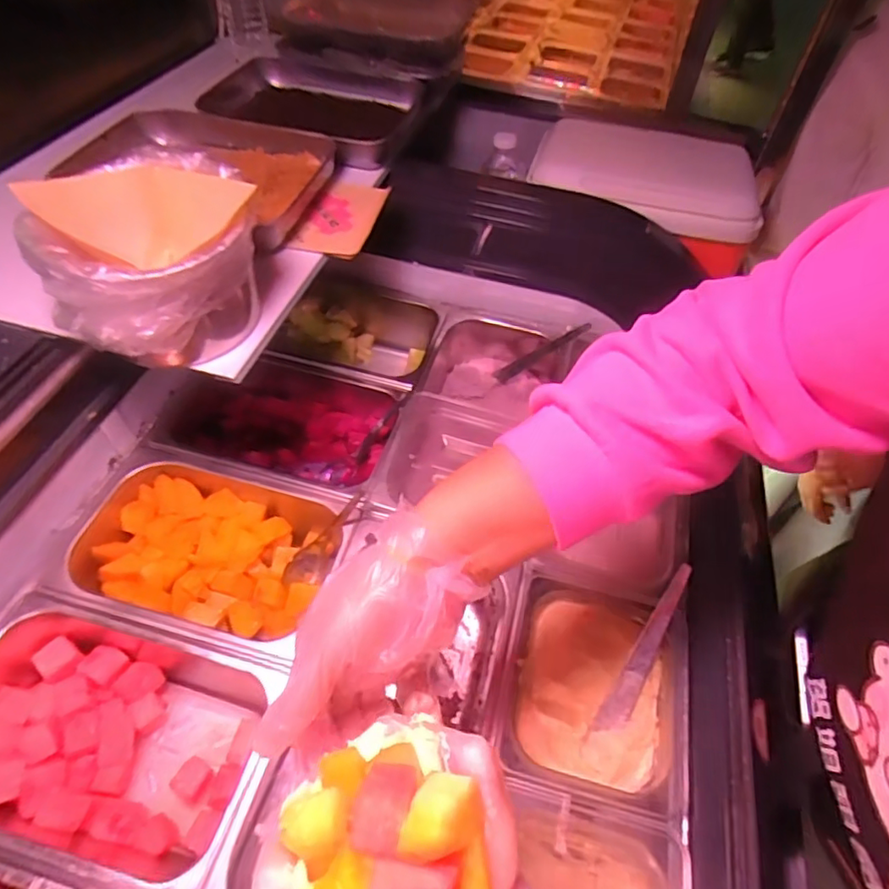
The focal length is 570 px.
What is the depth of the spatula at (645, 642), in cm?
52.2
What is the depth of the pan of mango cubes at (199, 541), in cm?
57.7
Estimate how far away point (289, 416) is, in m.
0.637
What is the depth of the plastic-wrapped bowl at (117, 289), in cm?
46.9
